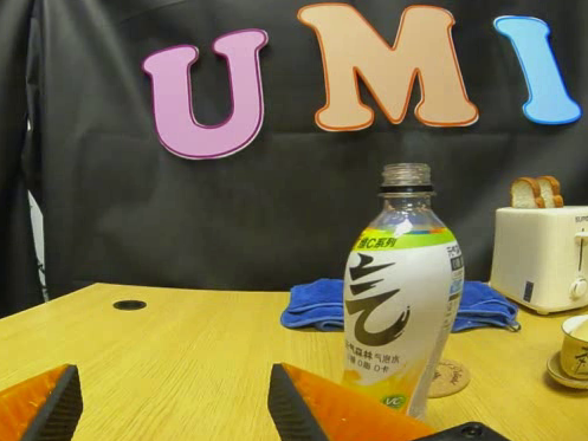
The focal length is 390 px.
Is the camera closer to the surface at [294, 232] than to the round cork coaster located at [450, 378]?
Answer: No.
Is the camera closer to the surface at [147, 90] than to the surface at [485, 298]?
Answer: No.
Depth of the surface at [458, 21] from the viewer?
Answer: Approximately 72.2 centimeters.
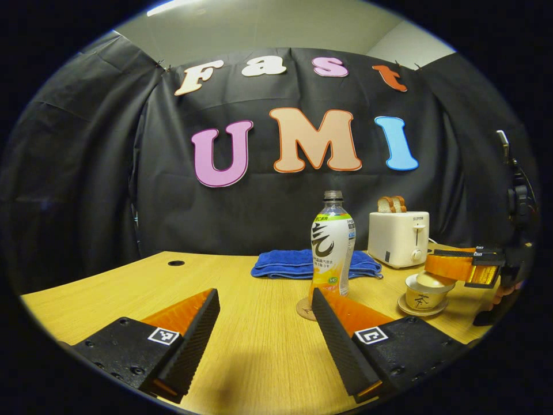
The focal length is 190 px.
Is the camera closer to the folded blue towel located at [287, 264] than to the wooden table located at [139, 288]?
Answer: No.
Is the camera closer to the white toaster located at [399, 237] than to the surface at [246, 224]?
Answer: Yes.
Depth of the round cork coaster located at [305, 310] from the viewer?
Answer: Approximately 25.8 centimeters.
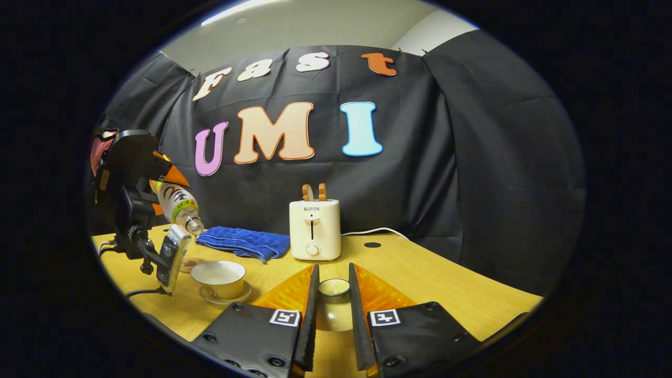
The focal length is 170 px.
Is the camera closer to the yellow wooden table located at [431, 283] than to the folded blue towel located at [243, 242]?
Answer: Yes.
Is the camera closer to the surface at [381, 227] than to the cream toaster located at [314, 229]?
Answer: No.
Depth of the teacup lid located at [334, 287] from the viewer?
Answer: Approximately 11.5 centimeters.
